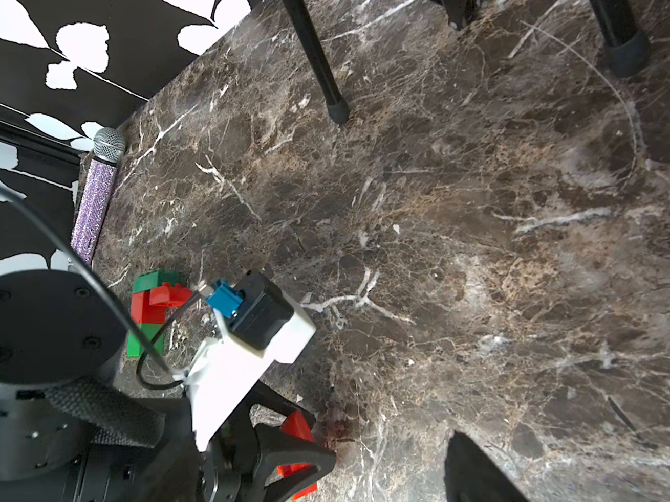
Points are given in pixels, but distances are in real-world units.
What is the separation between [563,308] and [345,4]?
1.086 feet

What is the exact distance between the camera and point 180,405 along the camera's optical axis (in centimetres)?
19.2

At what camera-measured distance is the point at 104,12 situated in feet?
1.558

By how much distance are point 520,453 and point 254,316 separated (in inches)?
6.92

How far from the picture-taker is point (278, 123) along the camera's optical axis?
1.271 feet

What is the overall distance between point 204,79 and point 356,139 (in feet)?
1.008

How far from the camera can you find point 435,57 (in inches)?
11.36

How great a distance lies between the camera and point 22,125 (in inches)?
26.95

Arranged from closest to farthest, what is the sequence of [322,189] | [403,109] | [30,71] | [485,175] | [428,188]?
[485,175], [428,188], [403,109], [322,189], [30,71]

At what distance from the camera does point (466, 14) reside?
27.3cm

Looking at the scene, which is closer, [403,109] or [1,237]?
[403,109]

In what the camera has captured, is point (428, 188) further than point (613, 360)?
Yes

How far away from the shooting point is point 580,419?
0.199 meters

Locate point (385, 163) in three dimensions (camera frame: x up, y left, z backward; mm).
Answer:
(69, -42, -299)

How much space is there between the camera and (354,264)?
0.978 ft

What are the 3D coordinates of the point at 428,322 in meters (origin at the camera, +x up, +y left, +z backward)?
(-0.049, -0.067, -0.256)

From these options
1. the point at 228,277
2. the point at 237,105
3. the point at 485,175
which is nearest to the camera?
the point at 485,175

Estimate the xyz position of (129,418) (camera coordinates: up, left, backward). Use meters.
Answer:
(-0.069, 0.090, -0.145)

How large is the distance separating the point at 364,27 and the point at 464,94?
13.4cm

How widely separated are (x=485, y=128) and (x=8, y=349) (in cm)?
29.0

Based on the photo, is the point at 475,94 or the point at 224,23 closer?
the point at 475,94

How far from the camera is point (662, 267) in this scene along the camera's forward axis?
0.193 metres

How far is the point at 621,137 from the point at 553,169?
35mm
